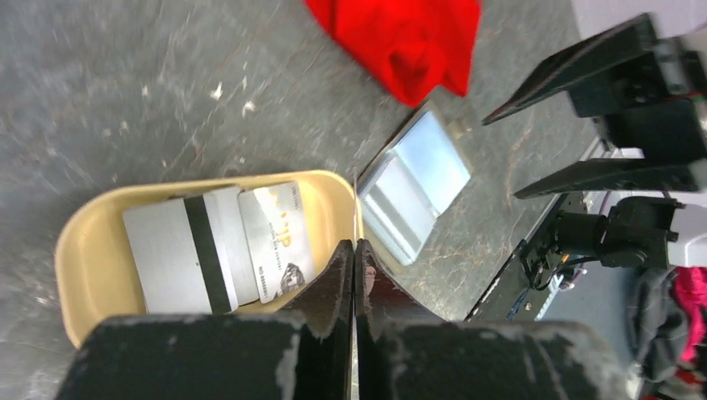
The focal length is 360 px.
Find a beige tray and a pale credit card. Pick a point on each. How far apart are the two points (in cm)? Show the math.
Beige tray: pixel (94, 264), depth ≈ 21.6 cm
Pale credit card: pixel (271, 204), depth ≈ 27.7 cm
Difference across the image ≈ 9.9 cm
Depth difference = 27.7 − 21.6 = 6.1 cm
Straight-line distance = √(difference across the image² + depth difference²) = √(9.9² + 6.1²) = 11.6 cm
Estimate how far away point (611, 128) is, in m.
0.289
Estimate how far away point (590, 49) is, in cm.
24.0
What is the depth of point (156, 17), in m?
0.237
